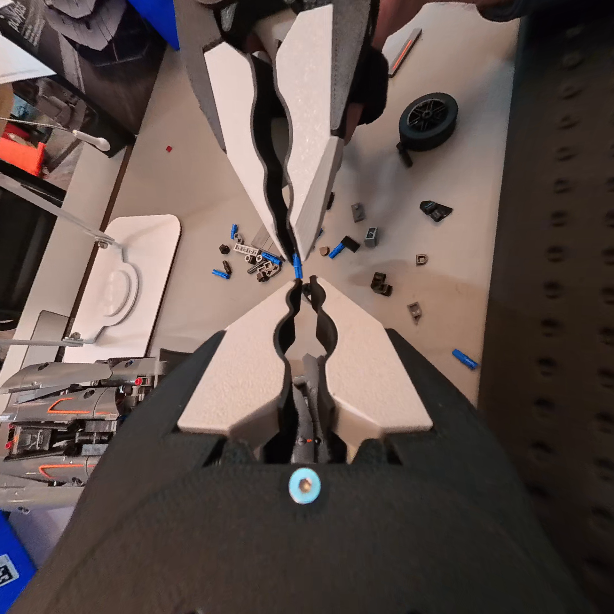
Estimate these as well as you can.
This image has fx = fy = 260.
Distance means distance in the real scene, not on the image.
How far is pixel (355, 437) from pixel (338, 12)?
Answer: 0.144 meters
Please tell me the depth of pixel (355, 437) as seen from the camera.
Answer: 0.068 meters
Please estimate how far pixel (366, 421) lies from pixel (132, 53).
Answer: 0.610 meters
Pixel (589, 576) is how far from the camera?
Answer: 0.117 meters
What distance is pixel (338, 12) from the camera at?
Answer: 0.093 meters
